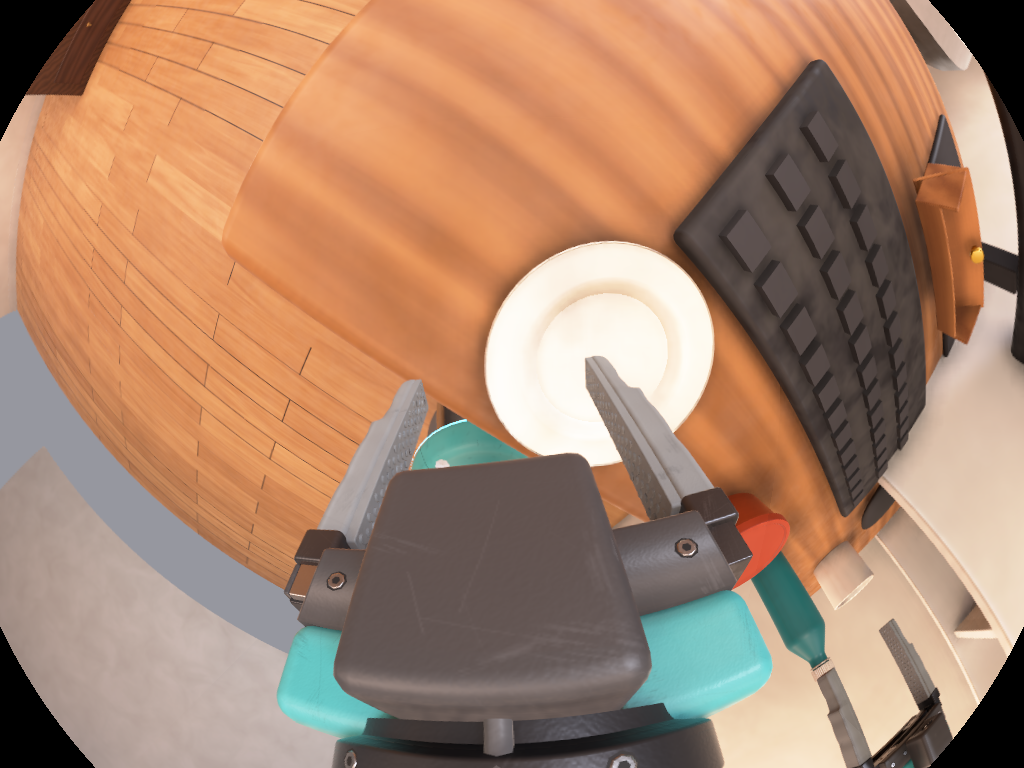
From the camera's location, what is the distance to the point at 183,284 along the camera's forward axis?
2.668 ft

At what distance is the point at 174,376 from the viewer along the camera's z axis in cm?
96.7

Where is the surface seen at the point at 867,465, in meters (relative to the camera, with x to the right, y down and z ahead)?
(0.452, 0.104, 0.255)

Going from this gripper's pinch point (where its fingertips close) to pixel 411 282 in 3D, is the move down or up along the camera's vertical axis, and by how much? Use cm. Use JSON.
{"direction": "up", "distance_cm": 5.5}

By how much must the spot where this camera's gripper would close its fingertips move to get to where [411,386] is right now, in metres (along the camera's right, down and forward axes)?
(-0.044, 0.002, -0.010)

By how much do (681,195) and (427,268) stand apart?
149 mm

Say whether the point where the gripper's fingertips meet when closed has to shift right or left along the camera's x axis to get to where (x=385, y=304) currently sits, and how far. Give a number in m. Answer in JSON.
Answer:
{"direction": "left", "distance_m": 0.067}

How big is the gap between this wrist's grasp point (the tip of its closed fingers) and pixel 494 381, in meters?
0.020

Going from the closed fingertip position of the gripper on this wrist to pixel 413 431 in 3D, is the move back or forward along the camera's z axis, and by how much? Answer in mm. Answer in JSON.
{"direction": "back", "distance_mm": 29}

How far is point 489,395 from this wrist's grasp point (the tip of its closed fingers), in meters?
0.024

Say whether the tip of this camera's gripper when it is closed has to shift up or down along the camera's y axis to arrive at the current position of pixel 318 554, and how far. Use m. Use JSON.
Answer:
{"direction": "down", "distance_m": 0.043}

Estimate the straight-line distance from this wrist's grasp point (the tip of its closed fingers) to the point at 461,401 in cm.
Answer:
5.0

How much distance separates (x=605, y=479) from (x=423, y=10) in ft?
1.093

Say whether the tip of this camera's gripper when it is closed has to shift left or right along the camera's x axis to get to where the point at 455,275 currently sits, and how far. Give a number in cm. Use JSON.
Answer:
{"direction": "left", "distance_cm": 2.6}

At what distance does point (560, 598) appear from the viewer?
2.9cm

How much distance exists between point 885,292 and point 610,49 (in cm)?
28.1

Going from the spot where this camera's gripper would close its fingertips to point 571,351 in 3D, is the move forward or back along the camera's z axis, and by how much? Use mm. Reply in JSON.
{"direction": "forward", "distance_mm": 23}

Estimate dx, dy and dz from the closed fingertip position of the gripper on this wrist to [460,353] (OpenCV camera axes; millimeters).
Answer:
(-26, -17, 26)

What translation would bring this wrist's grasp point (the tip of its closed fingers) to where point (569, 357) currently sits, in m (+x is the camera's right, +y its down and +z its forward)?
(0.037, -0.015, 0.024)

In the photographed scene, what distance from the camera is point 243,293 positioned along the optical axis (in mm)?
863
